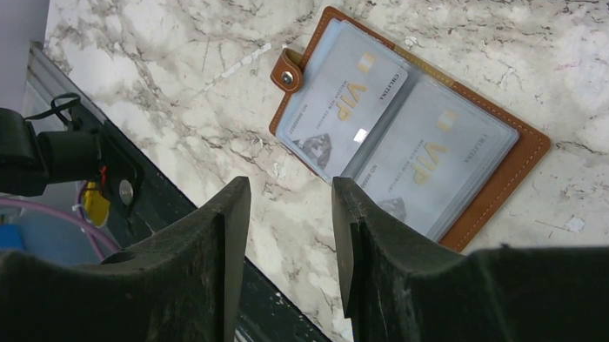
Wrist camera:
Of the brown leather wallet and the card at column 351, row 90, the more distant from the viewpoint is the card.
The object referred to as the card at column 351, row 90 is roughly 3.6 inches long.
